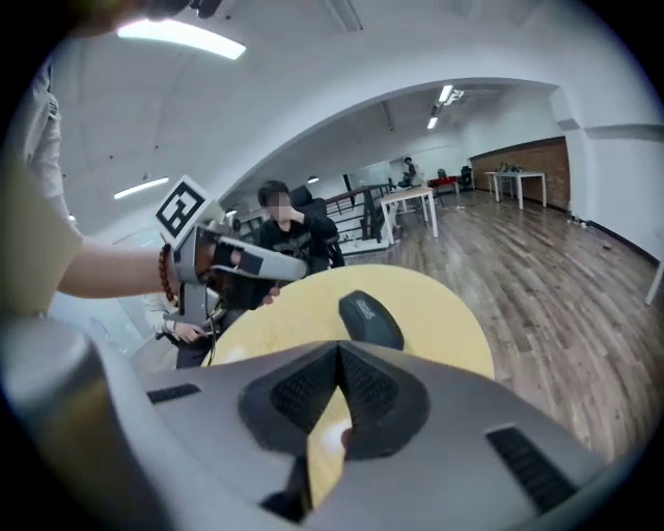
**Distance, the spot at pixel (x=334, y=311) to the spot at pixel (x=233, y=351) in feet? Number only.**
0.8

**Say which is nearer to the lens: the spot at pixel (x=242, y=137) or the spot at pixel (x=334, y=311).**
spot at pixel (x=334, y=311)

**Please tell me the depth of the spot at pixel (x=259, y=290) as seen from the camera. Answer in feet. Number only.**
0.6

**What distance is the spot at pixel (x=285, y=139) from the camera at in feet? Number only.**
7.1

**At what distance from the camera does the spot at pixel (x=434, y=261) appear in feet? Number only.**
5.3

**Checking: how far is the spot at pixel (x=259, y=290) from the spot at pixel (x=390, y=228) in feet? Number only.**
8.3

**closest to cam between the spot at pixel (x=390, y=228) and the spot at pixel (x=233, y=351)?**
spot at pixel (x=233, y=351)

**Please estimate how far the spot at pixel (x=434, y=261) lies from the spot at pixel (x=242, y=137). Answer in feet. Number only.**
12.6

